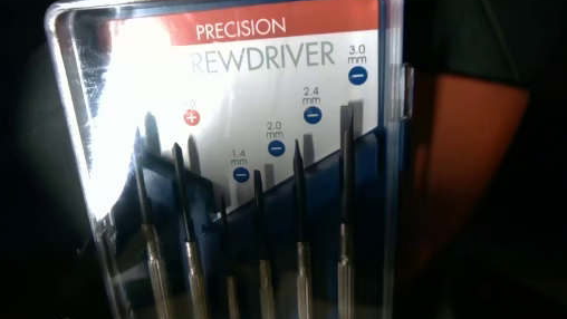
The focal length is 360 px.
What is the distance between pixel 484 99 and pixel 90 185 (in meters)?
0.100

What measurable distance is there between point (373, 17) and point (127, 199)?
0.227ft

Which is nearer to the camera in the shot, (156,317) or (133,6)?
(133,6)

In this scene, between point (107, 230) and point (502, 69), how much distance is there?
4.28 inches

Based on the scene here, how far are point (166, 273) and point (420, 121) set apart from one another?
76 millimetres

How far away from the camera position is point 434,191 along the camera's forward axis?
97 millimetres

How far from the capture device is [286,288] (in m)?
0.091

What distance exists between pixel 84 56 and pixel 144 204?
0.037 m

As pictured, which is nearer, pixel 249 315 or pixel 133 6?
pixel 133 6

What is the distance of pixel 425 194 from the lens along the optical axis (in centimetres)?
9.8

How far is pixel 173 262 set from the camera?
0.299ft

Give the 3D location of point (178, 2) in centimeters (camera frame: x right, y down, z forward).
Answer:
(-2.2, -3.2, 7.3)

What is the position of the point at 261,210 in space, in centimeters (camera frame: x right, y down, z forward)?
(-0.5, 1.2, 8.6)

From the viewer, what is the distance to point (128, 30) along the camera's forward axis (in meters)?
0.076

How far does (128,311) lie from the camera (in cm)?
9.6

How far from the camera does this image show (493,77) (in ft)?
0.309

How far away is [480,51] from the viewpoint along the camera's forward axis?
0.093 m

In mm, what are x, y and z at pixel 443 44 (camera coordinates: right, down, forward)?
(41, -30, 93)

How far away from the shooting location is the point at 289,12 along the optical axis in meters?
0.072

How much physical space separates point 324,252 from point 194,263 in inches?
1.28
